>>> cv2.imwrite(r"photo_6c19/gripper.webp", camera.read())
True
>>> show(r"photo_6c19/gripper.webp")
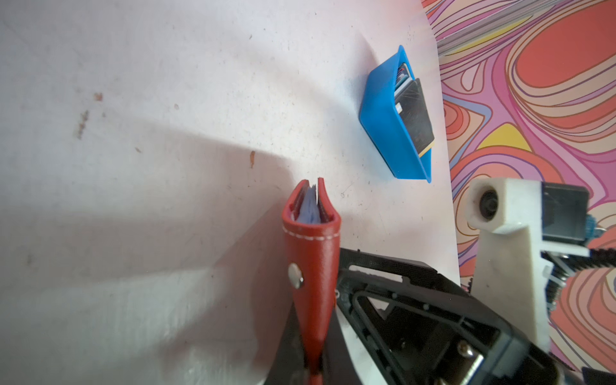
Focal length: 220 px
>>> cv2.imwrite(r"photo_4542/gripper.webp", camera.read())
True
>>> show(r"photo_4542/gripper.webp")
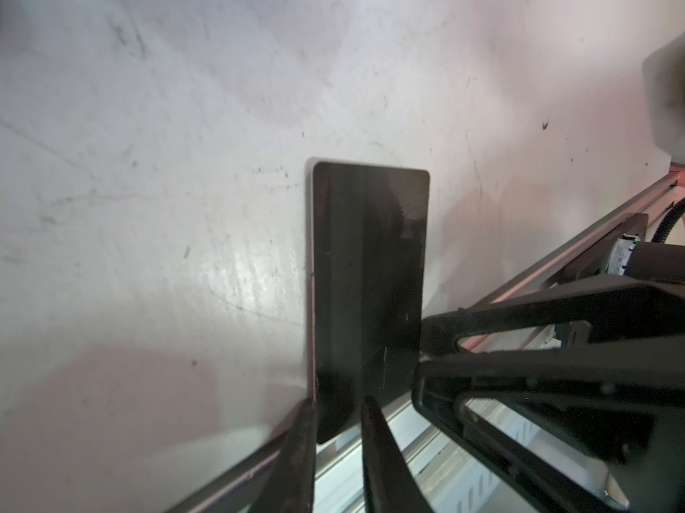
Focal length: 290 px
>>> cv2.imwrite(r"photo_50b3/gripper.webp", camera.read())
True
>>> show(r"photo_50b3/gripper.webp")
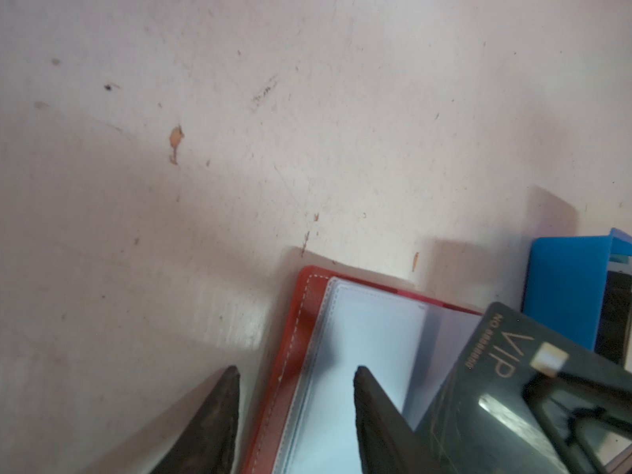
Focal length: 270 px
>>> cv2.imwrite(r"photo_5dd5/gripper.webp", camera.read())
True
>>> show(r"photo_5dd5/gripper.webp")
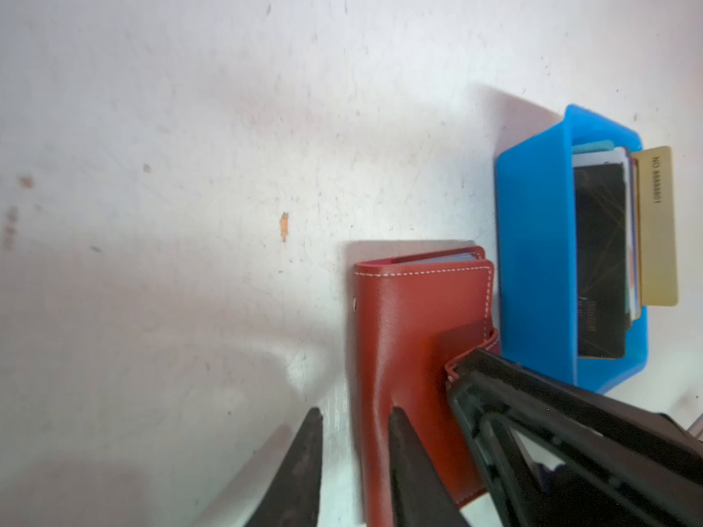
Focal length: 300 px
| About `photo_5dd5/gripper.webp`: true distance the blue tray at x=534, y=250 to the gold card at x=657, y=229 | 9.0 centimeters |
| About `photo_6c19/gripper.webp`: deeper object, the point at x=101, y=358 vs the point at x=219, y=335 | The point at x=219, y=335 |
